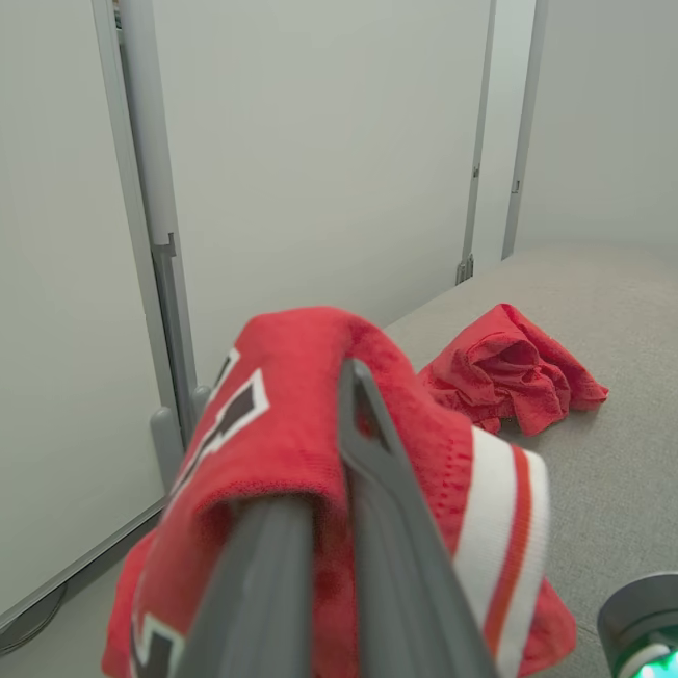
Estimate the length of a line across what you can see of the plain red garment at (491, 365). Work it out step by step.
Actual span ≈ 12.1 cm
Opposite edges: (458, 334), (552, 423)
Span in the image = √((552 − 458)² + (423 − 334)²) = 129 px
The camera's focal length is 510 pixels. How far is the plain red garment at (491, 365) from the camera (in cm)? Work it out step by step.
Distance = focal length × actual span / span in the image = 510 × 12.1 / 129 = 47.8 cm
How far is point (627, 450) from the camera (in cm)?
48.6
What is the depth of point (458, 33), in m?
1.191
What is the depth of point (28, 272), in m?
0.575
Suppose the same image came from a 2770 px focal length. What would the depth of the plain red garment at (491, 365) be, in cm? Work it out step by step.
Distance = focal length × actual span / span in the image = 2770 × 12.1 / 129 = 259.8 cm
